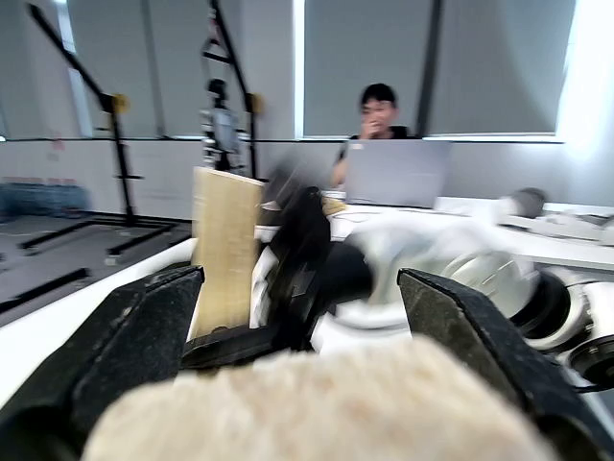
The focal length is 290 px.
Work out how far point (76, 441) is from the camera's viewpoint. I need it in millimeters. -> Somewhere near 47 millimeters.
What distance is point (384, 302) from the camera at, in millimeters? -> That's 221 millimeters.
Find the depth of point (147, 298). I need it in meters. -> Approximately 0.069 meters.
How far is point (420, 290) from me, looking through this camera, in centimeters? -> 8.7 centimeters or so.
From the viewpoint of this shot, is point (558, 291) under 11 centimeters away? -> No
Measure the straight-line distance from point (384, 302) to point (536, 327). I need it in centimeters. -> Close to 14.5 centimeters.
